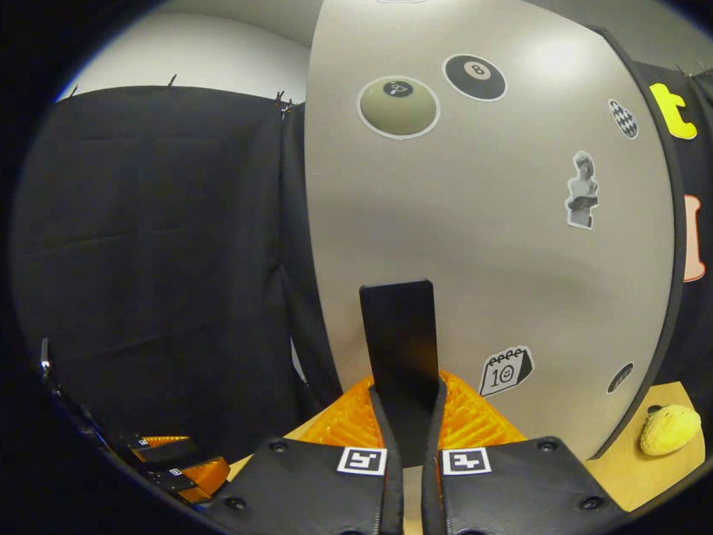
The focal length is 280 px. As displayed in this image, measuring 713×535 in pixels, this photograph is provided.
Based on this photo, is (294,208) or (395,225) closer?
(395,225)

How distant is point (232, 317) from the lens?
530 mm

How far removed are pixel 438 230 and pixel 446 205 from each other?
1.7 centimetres

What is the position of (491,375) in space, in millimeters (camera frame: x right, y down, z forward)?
(81, 79, 142)

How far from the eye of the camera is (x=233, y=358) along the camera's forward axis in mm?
522

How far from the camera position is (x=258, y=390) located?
53.5 cm

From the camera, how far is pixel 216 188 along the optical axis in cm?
52.1

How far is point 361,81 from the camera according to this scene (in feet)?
0.420

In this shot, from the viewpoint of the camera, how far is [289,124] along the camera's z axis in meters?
0.599

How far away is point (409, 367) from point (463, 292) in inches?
2.26

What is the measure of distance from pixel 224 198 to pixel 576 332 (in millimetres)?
636

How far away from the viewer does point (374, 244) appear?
14.0 centimetres

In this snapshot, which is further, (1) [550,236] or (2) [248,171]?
(2) [248,171]

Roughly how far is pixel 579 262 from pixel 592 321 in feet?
0.190

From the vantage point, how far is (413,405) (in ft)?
0.367

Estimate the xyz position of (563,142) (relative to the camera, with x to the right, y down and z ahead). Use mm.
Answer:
(143, -105, 133)

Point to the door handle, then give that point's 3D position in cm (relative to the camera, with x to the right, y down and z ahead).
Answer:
(400, 344), at (1.8, 3.7, 11.1)
